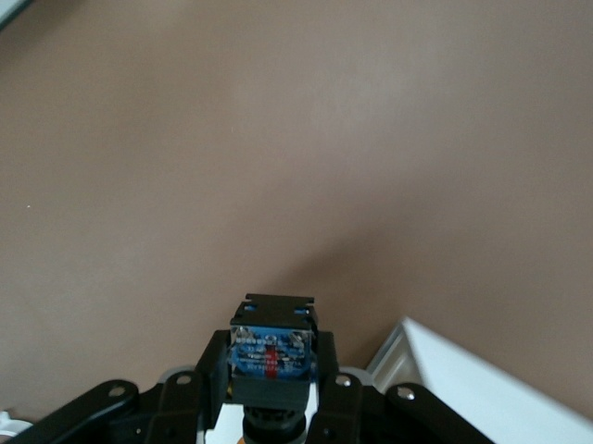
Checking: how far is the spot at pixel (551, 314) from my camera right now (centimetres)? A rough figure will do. 45 cm
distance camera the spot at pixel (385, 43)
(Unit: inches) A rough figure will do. 16 in
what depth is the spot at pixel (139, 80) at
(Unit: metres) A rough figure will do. 0.46 m
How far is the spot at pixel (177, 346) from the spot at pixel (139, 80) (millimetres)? 376 mm
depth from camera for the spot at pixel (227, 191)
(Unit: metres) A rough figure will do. 0.48 m
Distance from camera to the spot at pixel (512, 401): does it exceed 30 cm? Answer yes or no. Yes
